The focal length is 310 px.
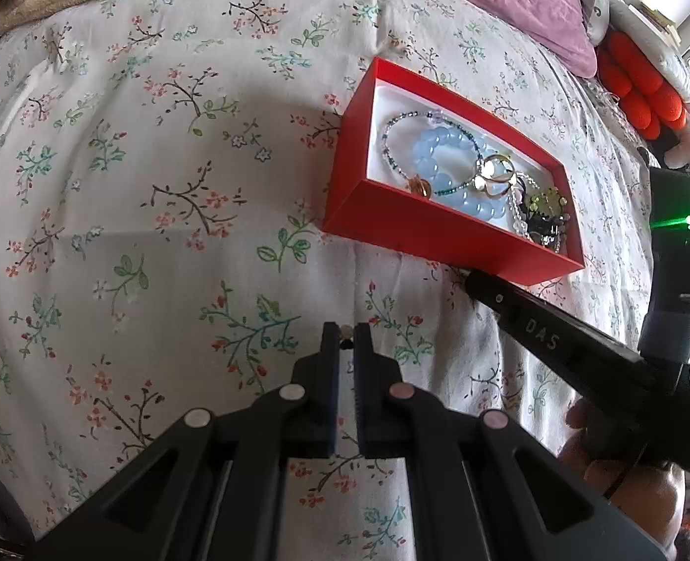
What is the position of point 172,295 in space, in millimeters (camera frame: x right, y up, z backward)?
(-84, -9, -131)

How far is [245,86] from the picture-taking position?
0.168 metres

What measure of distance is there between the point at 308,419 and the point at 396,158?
13.2 cm

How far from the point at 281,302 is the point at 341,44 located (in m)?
0.229

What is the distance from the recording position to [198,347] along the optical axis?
0.129 meters

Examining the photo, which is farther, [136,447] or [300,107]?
[300,107]

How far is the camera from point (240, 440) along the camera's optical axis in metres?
0.063

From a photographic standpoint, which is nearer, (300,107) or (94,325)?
(94,325)

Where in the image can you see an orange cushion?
(640,88)

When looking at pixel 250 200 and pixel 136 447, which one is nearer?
pixel 136 447

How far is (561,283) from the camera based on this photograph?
0.233 metres

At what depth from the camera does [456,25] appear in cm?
24.0

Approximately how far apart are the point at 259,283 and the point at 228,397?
0.188 ft

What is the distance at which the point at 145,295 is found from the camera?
5.03 inches

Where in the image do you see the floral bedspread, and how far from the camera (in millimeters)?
(134, 191), 135 millimeters

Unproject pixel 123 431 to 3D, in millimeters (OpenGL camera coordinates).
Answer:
(-106, -76, -105)

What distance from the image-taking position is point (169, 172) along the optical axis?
5.64 inches

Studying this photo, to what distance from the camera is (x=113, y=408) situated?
10.7 cm

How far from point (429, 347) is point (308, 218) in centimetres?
10.2
